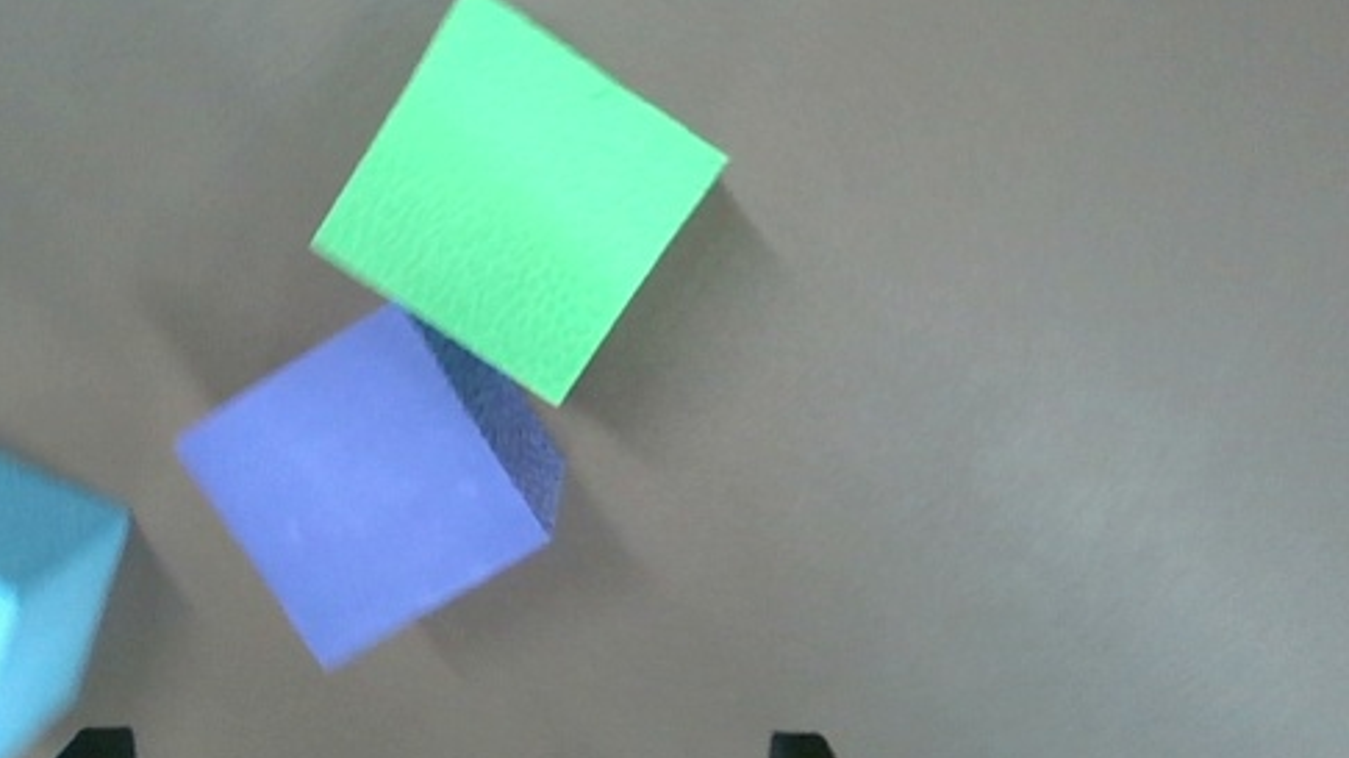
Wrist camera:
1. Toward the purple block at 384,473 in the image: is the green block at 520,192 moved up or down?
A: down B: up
A
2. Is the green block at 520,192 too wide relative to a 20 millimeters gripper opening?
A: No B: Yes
B
